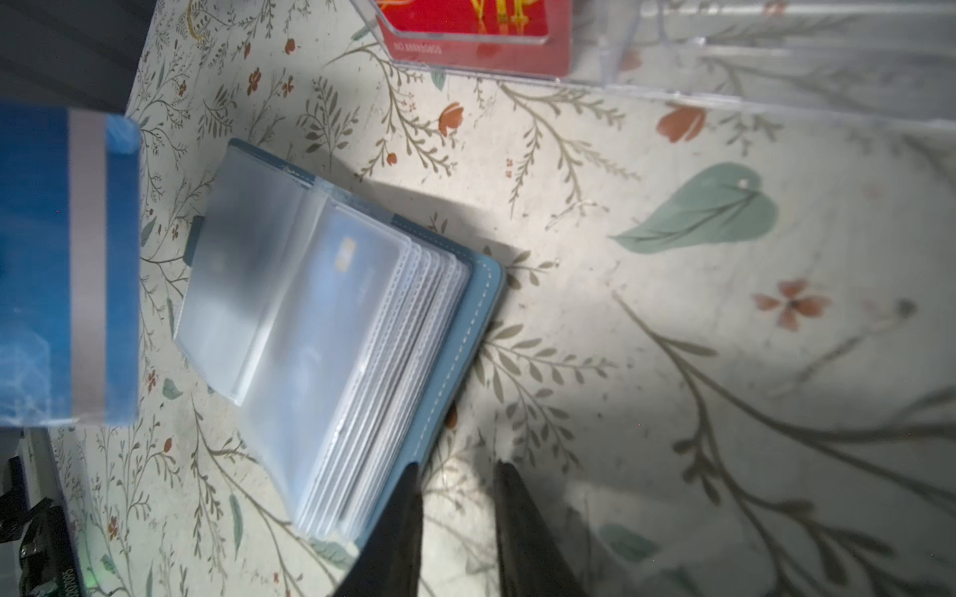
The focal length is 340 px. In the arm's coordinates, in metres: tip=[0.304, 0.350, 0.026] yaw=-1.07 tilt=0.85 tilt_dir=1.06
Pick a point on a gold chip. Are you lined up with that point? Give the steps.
Gold chip: at (346, 252)
Where the gripper would land if it went straight down: (478, 470)
Offset right in the picture ≈ -0.035 m
Offset up in the picture ≈ 0.066 m
Picture right, in the arm's axes = (cos(yaw), sin(yaw)) = (cos(-1.07), sin(-1.07)) = (0.480, -0.877)
Picture up, in the arm's axes = (-sin(yaw), cos(yaw)) = (0.877, 0.480)
Move = offset right × picture right + offset up × picture up = -0.035 × (0.480, -0.877) + 0.066 × (0.877, 0.480) = (0.041, 0.062) m
Goal = tip + move = (0.304, 0.350) + (0.041, 0.062) = (0.345, 0.412) m
Length of the move = √(0.041² + 0.062²) = 0.074 m
Lined up (within 0.02 m)? 0.074 ≥ 0.02, so no
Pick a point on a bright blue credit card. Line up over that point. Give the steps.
Bright blue credit card: at (67, 264)
Where the gripper would land if it went straight down: (478, 470)
Offset right in the picture ≈ -0.083 m
Offset up in the picture ≈ 0.057 m
Picture right, in the arm's axes = (cos(yaw), sin(yaw)) = (cos(-1.07), sin(-1.07)) = (0.480, -0.877)
Picture up, in the arm's axes = (-sin(yaw), cos(yaw)) = (0.877, 0.480)
Move = offset right × picture right + offset up × picture up = -0.083 × (0.480, -0.877) + 0.057 × (0.877, 0.480) = (0.010, 0.100) m
Goal = tip + move = (0.304, 0.350) + (0.010, 0.100) = (0.314, 0.450) m
Length of the move = √(0.010² + 0.100²) = 0.100 m
Lined up already (within 0.02 m)? 0.100 ≥ 0.02, so no
